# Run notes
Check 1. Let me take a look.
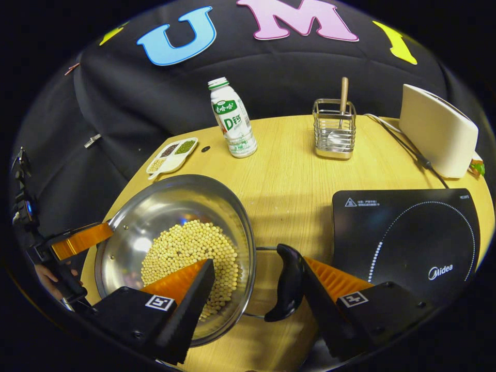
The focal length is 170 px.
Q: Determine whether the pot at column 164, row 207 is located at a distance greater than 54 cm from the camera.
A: No
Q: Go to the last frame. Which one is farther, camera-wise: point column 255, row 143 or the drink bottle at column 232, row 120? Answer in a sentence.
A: Of point column 255, row 143 and the drink bottle at column 232, row 120, the more distant from the viewpoint is point column 255, row 143.
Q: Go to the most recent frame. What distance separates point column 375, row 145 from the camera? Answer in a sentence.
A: Relative to the camera, point column 375, row 145 sits at a depth of 28.4 cm.
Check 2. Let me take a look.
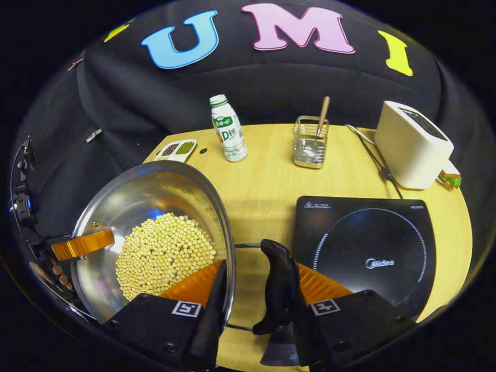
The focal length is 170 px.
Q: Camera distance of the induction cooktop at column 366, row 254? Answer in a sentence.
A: From the look of it, the induction cooktop at column 366, row 254 is 17.0 cm from the camera.
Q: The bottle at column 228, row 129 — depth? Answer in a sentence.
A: The bottle at column 228, row 129 sits 37.6 cm from the camera.
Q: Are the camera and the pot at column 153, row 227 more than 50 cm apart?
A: No
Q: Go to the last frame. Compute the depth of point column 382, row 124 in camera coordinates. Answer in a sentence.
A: From the look of it, point column 382, row 124 is 31.1 cm from the camera.
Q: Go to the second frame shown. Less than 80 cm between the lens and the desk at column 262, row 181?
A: Yes
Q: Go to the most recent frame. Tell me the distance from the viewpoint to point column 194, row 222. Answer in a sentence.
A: The z-distance from the camera to point column 194, row 222 is 20.4 cm.
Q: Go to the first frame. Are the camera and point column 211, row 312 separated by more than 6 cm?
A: Yes
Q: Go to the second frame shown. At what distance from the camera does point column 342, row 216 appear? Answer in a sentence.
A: The photo places point column 342, row 216 at a depth of 22.5 cm.
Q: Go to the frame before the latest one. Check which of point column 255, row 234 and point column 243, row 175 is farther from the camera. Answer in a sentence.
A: Out of point column 255, row 234 and point column 243, row 175, the one further from the camera is point column 243, row 175.
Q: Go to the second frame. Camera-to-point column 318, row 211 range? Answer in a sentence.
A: The range from the camera to point column 318, row 211 is 24.4 cm.
